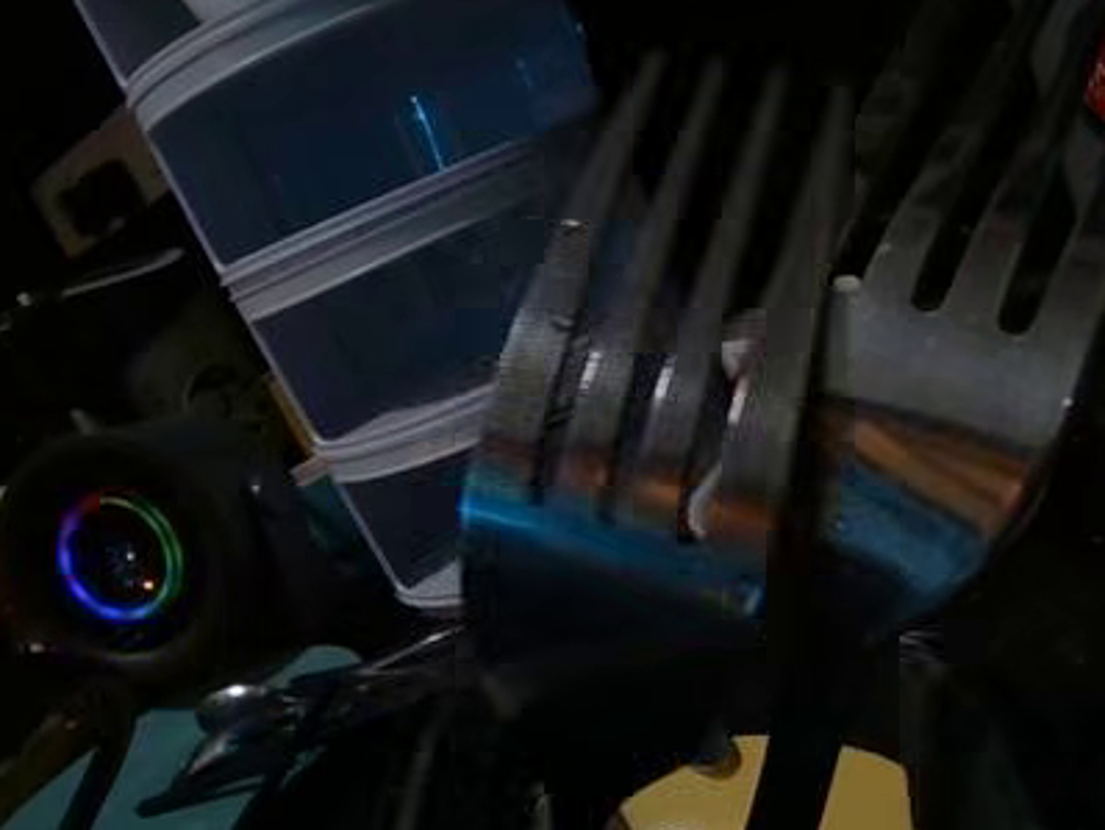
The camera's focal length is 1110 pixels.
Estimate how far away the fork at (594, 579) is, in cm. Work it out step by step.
Real size ≈ 2.6 cm
Opposite edges: (465, 547), (756, 619)
Size in pixels = √((756 − 465)² + (619 − 547)²) = 300 px
Distance from the camera = focal length × real size ÷ size in pixels = 1110 × 2.6 ÷ 300 = 9.6 cm
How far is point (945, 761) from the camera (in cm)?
9.5
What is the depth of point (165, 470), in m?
0.59
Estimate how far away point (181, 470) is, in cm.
58.9
